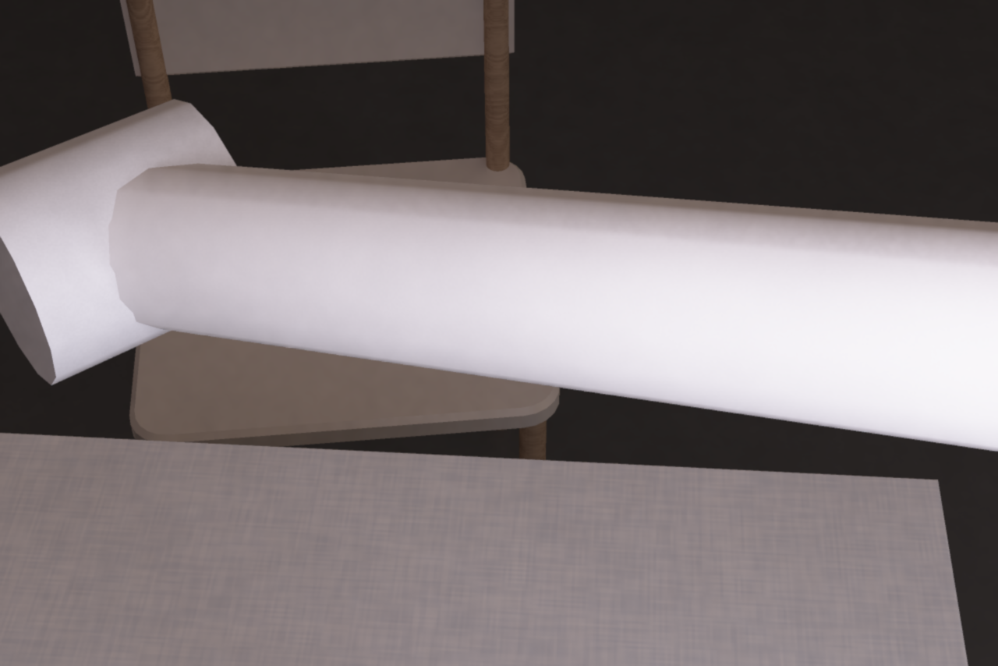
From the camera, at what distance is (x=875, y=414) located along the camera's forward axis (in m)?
0.379

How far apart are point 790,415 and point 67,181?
0.242m

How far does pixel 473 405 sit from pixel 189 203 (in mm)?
1122

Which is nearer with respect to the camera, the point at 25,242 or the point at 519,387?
the point at 25,242

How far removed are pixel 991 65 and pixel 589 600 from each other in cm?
205.1

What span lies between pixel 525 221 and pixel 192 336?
1290 millimetres

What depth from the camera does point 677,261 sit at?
396 millimetres

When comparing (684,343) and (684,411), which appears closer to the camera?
(684,343)

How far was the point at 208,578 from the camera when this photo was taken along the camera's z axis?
1.041 meters

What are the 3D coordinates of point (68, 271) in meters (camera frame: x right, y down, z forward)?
(-0.133, -0.019, 0.487)

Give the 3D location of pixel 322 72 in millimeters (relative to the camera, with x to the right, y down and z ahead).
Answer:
(-314, -462, 2793)

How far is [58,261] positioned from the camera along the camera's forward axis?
485mm

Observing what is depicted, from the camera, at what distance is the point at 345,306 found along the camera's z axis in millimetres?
449

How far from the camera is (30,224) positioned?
1.591 feet

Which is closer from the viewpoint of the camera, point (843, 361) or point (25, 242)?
point (843, 361)

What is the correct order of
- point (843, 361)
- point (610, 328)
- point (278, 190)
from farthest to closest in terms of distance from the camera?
point (278, 190)
point (610, 328)
point (843, 361)

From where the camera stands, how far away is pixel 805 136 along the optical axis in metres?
2.650

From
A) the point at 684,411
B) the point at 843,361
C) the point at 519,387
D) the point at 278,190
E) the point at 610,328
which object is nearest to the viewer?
the point at 843,361

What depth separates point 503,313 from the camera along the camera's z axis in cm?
42.0

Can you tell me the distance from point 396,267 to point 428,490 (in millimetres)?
668

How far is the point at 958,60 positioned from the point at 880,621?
1997mm

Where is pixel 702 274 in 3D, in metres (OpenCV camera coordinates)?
(0.051, -0.014, 0.391)

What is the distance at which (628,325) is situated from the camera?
0.401 m
